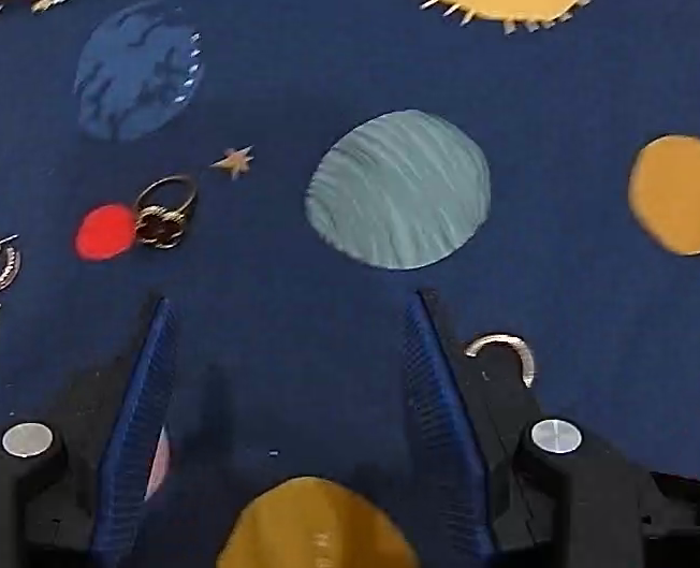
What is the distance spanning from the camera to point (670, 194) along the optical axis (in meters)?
0.162

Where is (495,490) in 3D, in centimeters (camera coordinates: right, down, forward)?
(1.8, 2.6, 7.8)

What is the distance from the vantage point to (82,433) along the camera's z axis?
0.258 ft

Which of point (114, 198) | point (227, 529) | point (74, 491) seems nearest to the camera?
point (74, 491)

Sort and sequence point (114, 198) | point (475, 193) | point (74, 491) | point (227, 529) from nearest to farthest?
point (74, 491)
point (227, 529)
point (475, 193)
point (114, 198)

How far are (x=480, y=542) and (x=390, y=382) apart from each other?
3.31 inches

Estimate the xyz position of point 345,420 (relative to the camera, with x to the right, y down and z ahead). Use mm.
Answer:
(-1, 33, 157)

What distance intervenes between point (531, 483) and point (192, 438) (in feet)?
0.335

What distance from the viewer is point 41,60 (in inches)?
8.71

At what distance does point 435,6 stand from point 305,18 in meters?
0.043

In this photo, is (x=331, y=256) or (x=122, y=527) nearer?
(x=122, y=527)

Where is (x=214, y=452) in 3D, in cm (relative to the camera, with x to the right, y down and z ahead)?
(-3.2, 4.2, 15.9)

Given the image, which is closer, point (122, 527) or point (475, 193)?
point (122, 527)

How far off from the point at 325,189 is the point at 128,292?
0.205 feet

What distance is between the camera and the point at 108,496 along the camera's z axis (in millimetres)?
71

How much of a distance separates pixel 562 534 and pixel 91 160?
0.182 meters

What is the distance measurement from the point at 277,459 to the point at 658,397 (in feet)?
0.297

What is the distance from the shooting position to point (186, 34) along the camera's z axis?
20.9cm

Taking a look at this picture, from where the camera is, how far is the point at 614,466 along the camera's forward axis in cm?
7.9

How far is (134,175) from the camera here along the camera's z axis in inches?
7.68

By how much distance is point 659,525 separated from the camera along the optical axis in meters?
0.075

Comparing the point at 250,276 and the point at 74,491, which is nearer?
the point at 74,491

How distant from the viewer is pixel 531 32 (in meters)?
0.189
